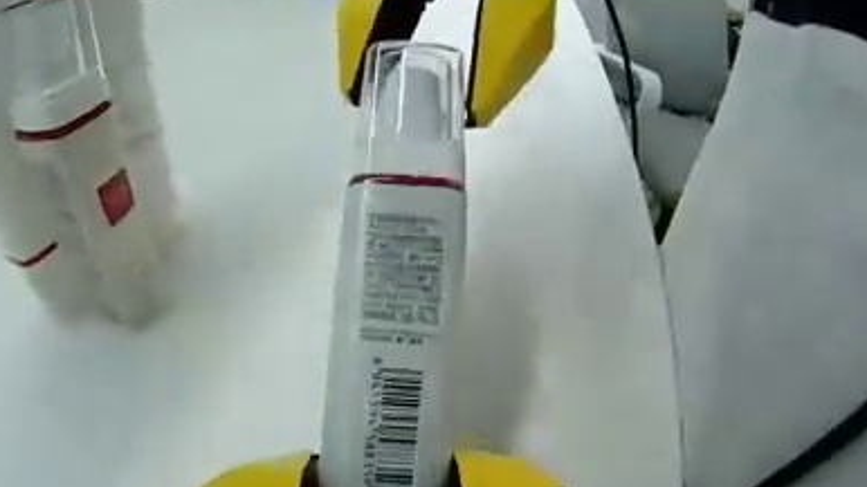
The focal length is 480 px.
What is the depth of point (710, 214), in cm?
15.2
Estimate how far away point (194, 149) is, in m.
0.278
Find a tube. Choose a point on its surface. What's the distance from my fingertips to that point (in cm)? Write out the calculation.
Where the fingertips would meet: at (358, 420), depth ≈ 12.4 cm
Tube: at (403, 230), depth ≈ 10.3 cm
Forward = object depth - fingertip depth = 10.3 - 12.4 = -2.1 cm
Right of the fingertips ≈ 1.0 cm
Down from the fingertips ≈ -5.2 cm
Total distance = sqrt(forward^2 + right^2 + down^2) = sqrt((-2.1)^2 + 1.0^2 + (-5.2)^2) = 5.7 cm
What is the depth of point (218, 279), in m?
0.182
